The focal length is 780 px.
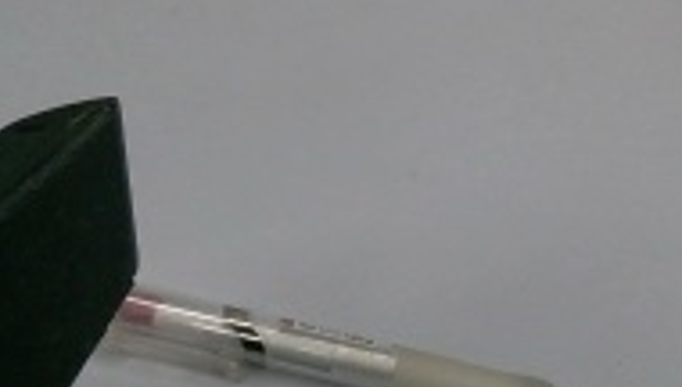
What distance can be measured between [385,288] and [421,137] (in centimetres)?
5.6

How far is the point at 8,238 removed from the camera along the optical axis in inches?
2.86

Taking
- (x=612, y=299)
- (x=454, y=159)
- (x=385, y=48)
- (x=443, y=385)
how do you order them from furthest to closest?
(x=385, y=48) > (x=454, y=159) > (x=612, y=299) > (x=443, y=385)

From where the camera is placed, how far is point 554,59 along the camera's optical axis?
272 mm

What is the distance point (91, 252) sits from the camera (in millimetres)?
86

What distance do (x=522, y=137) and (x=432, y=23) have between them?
6.1cm

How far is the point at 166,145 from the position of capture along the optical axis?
234 millimetres

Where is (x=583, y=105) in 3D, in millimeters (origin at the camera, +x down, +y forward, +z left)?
(-30, 258, -83)

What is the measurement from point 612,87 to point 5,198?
0.763 ft

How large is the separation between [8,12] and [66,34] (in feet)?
0.07

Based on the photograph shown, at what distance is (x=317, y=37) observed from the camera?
0.27m

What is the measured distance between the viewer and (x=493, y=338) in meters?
0.20

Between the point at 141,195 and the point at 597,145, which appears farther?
the point at 597,145

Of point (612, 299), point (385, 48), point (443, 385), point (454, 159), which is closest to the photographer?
point (443, 385)

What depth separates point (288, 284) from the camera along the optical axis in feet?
0.68

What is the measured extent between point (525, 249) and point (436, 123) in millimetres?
52

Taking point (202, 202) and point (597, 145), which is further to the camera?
point (597, 145)

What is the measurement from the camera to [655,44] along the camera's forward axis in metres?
0.28

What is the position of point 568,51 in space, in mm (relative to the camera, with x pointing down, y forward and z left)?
(-52, 275, -84)

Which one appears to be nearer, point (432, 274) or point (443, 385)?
point (443, 385)

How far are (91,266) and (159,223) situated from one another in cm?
13.1

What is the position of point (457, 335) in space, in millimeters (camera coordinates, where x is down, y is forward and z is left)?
(36, 201, -30)

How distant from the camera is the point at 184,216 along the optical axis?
0.714 ft
